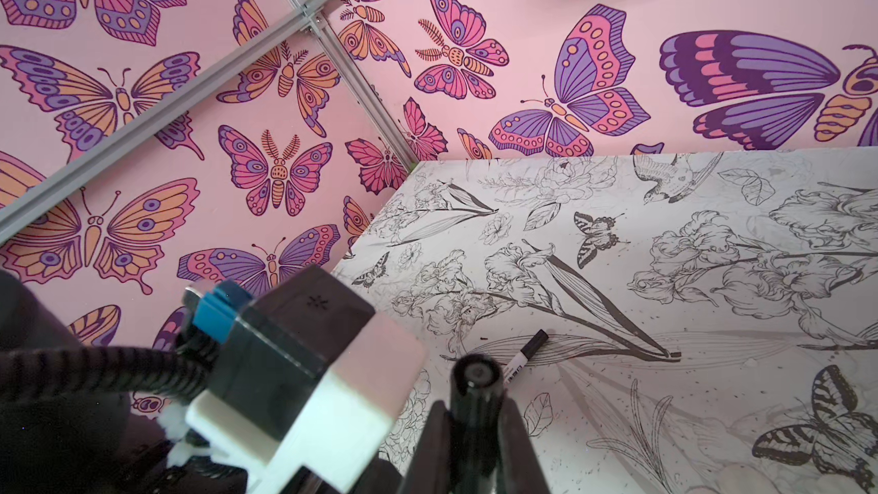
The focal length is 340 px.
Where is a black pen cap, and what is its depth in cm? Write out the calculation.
Pixel: (477, 376)
Edge pixels: (451, 427), (496, 429)
Apparent size = sqrt((496 - 451)^2 + (429 - 427)^2) = 45 px
True size: about 1.1 cm
Depth = focal length * true size / apparent size = 340 * 1.1 / 45 = 8.3 cm
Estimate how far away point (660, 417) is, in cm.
29.6
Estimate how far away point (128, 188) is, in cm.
56.4
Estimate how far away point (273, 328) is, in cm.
7.9
